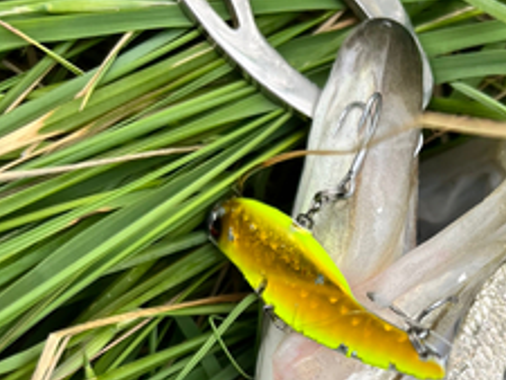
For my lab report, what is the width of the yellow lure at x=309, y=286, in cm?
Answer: 1.6 cm
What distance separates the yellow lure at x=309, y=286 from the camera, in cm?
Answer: 27.2 cm
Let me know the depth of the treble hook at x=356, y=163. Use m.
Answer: 0.279 m
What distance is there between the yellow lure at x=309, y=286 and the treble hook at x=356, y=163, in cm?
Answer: 2.8 cm
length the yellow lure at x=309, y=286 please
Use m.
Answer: 0.055 m
